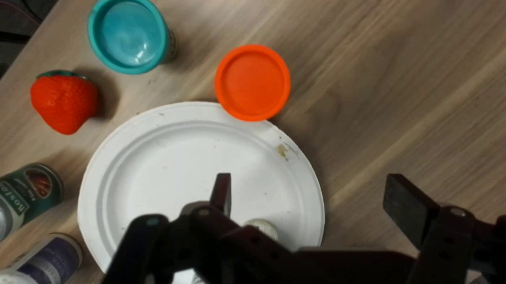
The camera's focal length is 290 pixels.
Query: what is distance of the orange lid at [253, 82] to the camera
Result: 19.5 centimeters.
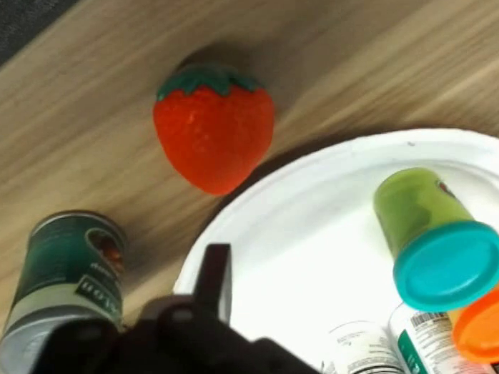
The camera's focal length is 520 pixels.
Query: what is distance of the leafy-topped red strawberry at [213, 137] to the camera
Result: 18.6 centimeters.
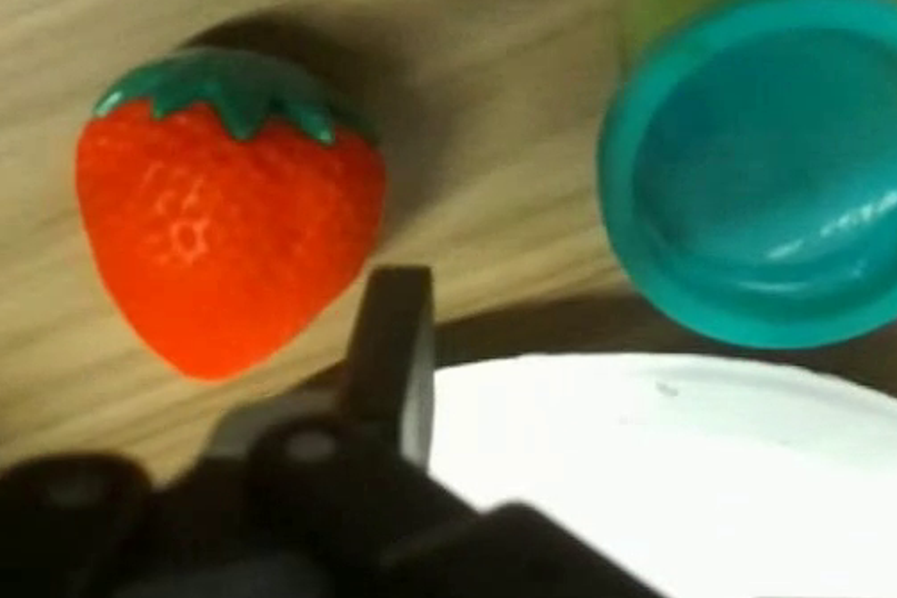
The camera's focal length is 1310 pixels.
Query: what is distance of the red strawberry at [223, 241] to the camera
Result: 18.4 centimeters.
